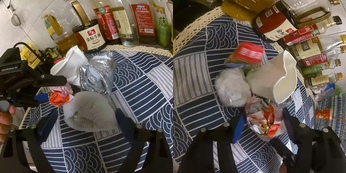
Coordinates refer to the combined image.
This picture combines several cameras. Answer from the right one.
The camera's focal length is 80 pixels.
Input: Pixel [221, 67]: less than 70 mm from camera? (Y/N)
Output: N.
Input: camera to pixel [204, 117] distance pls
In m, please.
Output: The camera is 0.100 m from pixel [204, 117].
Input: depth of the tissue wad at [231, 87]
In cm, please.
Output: 9.9 cm or so.
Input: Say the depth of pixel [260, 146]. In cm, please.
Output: 15.4 cm.
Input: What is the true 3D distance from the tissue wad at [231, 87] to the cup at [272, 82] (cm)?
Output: 5.1 cm or so.
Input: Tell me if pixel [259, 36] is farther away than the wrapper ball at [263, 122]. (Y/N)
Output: Y.
